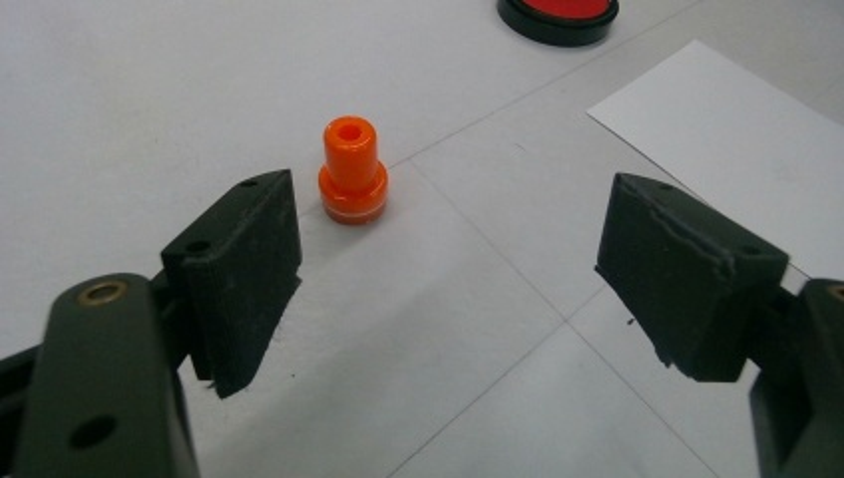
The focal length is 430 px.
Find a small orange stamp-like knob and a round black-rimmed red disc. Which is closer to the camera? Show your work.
Small orange stamp-like knob: pixel (353, 174), depth ≈ 14.9 cm
Round black-rimmed red disc: pixel (558, 22), depth ≈ 23.0 cm
Depths: 14.9 < 23.0
Closer to the camera: small orange stamp-like knob
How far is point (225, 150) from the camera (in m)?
0.179
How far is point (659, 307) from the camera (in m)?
0.088
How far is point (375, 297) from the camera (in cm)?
15.0
